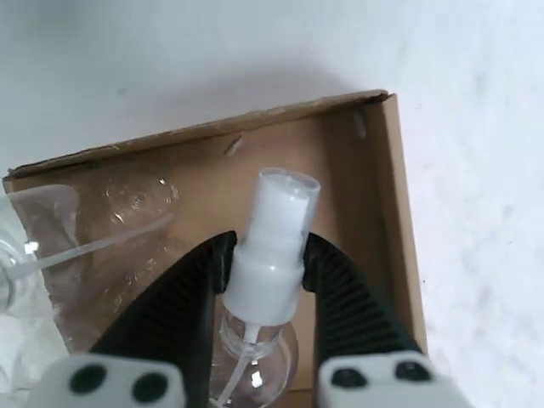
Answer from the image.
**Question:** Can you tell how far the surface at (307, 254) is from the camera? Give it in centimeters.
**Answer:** 12.9

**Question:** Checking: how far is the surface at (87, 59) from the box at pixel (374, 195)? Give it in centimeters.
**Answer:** 16.2

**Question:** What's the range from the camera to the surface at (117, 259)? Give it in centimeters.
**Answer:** 21.2

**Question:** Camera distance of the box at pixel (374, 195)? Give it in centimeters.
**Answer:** 19.0

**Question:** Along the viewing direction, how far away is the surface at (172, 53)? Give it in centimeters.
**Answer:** 19.0

